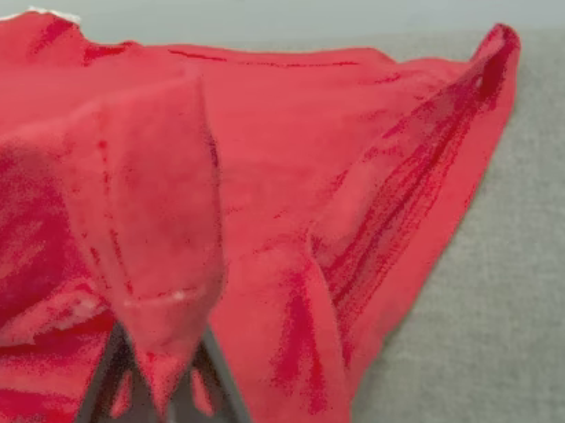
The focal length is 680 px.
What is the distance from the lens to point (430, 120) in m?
0.282

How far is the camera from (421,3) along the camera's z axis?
1.717 ft

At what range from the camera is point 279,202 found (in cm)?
25.2

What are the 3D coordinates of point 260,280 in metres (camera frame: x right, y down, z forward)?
(-0.007, 0.022, 0.219)

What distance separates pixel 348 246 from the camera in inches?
9.02

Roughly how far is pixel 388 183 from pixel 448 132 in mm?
42

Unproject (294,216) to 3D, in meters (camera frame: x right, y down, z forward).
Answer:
(0.004, 0.002, 0.245)

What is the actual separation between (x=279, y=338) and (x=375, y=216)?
0.204 ft

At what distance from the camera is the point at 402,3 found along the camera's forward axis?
525mm

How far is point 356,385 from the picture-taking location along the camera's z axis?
0.646 feet

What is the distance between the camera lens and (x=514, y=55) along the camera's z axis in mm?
314

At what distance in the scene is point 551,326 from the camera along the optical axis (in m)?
0.212

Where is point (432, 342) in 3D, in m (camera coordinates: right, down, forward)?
(0.044, 0.039, 0.208)

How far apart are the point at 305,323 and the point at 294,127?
108mm

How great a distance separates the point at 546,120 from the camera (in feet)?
0.948
